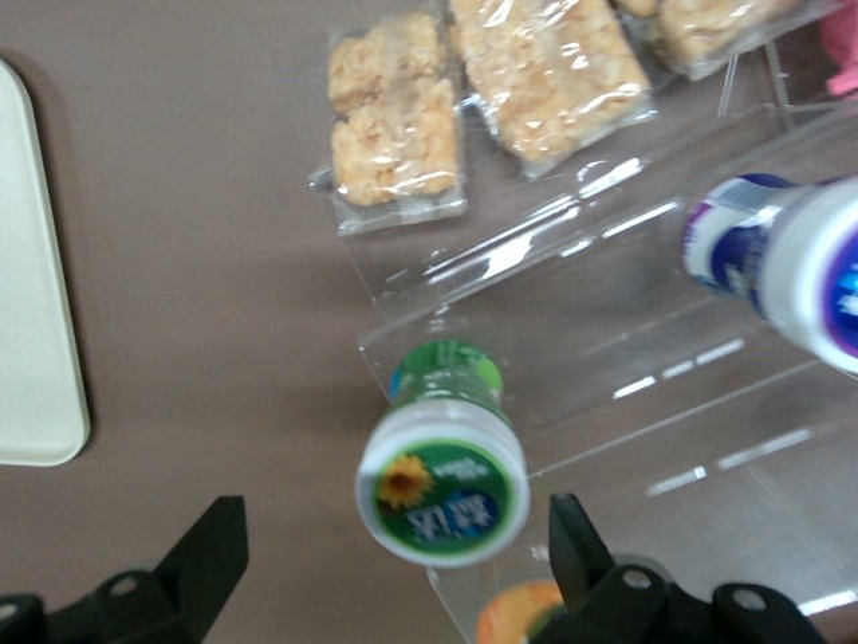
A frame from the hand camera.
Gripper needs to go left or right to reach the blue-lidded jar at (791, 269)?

right

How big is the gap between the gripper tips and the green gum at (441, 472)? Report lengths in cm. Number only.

1.5

